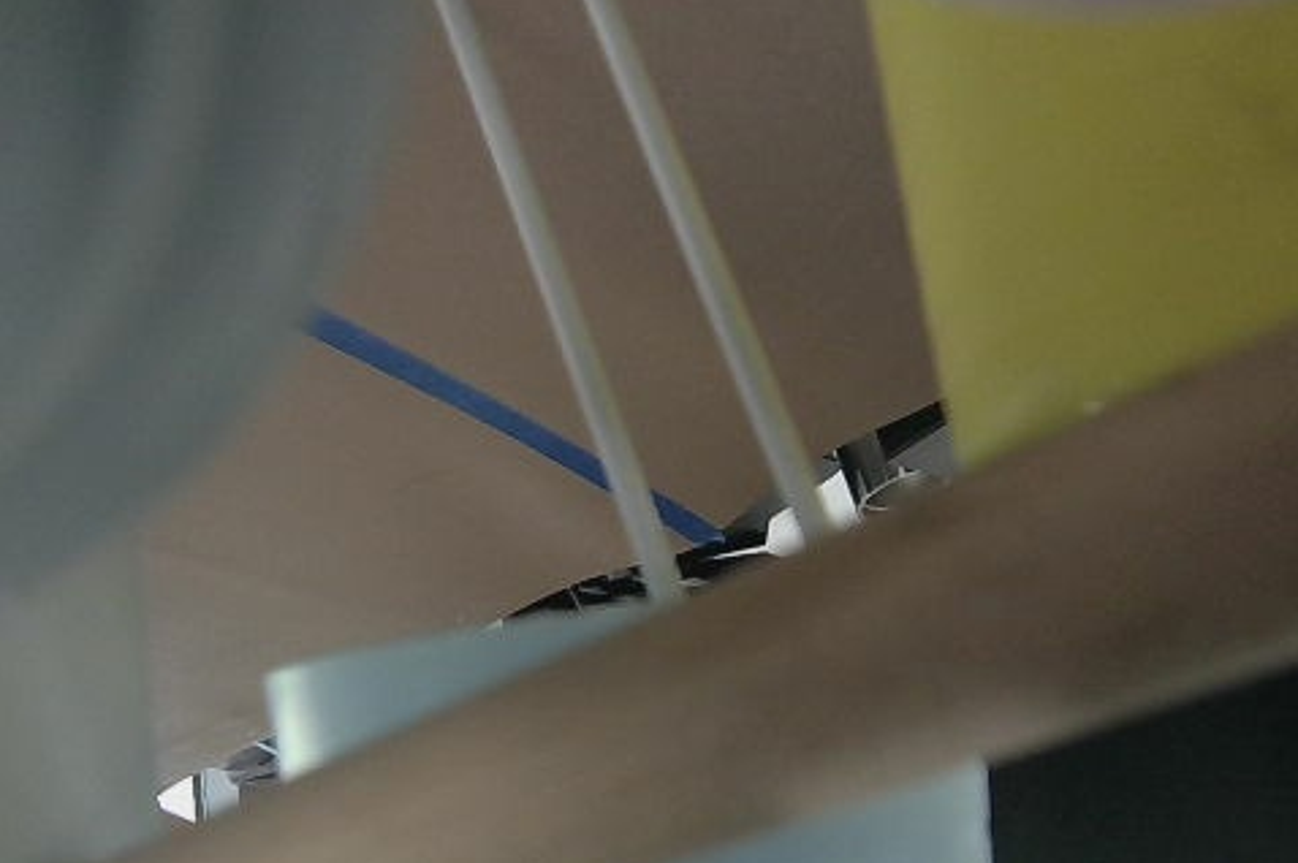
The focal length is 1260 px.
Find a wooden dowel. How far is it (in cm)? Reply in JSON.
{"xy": [1163, 552], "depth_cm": 5.2}
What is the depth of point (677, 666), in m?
0.064
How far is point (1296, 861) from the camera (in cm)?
39.9
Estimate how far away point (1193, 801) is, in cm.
42.6
